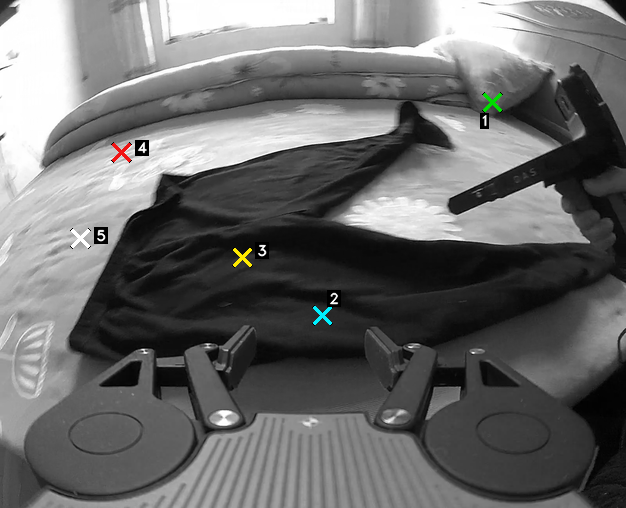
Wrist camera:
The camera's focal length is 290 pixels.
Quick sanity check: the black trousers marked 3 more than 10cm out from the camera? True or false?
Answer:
true
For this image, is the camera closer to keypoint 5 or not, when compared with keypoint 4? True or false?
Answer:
true
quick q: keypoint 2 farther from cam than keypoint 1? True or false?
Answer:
false
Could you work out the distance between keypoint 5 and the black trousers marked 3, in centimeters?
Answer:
28.1
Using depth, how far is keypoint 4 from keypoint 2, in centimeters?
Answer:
70.4
